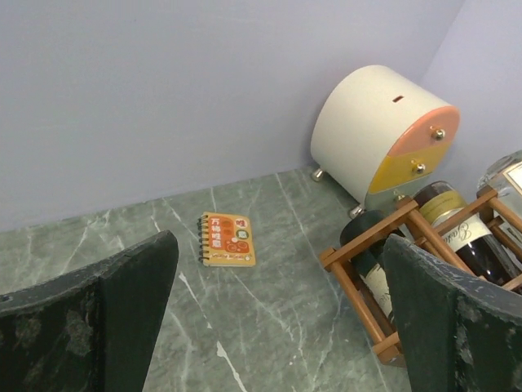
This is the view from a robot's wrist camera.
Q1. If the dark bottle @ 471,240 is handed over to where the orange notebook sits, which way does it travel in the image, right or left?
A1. left

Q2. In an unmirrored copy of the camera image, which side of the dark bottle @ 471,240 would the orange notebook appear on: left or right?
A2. left

